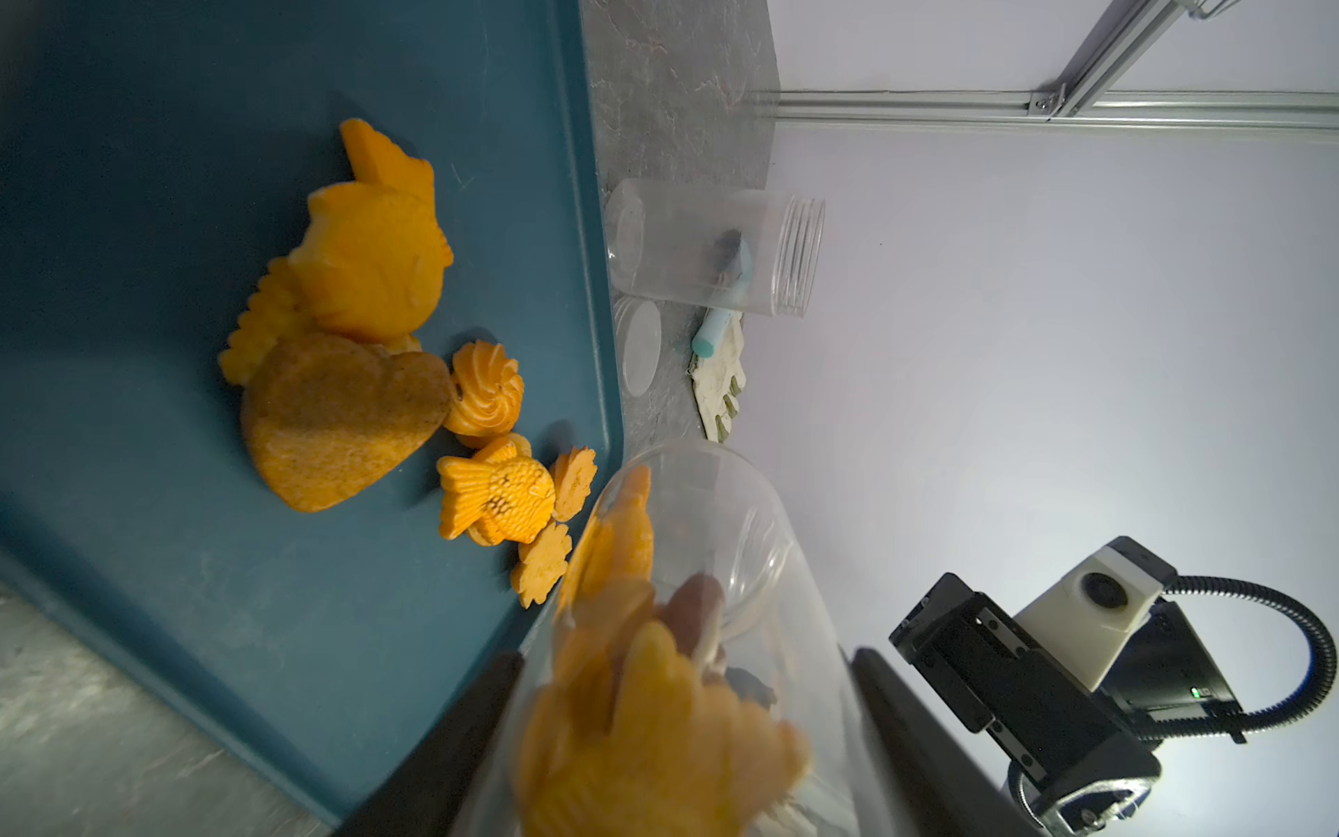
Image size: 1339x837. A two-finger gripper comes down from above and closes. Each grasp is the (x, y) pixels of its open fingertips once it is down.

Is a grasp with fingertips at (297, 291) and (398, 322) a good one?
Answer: No

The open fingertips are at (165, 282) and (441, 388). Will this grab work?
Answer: Yes

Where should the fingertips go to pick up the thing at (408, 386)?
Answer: [[229, 266], [433, 335]]

